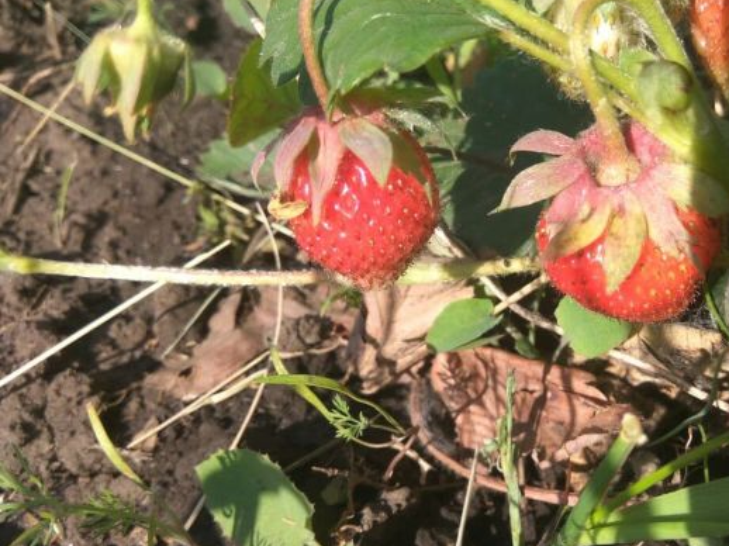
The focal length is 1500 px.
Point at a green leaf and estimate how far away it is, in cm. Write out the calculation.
Pixel: (490, 147)
Endpoints: (470, 245), (529, 62)
Apparent span = √((529 − 470)² + (245 − 62)²) = 192 px
Real span ≈ 4.1 cm
Distance from the camera = focal length × real span / apparent span = 1500 × 4.1 / 192 = 32.0 cm
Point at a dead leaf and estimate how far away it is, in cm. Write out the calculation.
Pixel: (536, 404)
Endpoints: (429, 375), (617, 431)
Apparent span = √((617 − 429)² + (431 − 375)²) = 196 px
Real span ≈ 4.1 cm
Distance from the camera = focal length × real span / apparent span = 1500 × 4.1 / 196 = 31.4 cm
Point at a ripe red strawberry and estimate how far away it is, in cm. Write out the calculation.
Pixel: (622, 224)
Endpoints: (515, 148), (701, 277)
Apparent span = √((701 − 515)² + (277 − 148)²) = 226 px
Real span ≈ 3.8 cm
Distance from the camera = focal length × real span / apparent span = 1500 × 3.8 / 226 = 25.2 cm
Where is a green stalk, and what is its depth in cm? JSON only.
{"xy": [672, 132], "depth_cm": 24.5}
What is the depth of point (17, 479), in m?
0.31
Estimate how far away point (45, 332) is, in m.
0.33
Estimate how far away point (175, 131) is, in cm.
38.3
